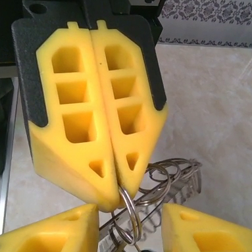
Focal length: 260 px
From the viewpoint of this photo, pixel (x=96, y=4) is 0.101m away.
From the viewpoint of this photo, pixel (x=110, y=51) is 0.099m away.
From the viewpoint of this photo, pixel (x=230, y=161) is 0.512m away.
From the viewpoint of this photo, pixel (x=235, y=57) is 0.718m away.
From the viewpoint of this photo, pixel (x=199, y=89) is 0.616m away.
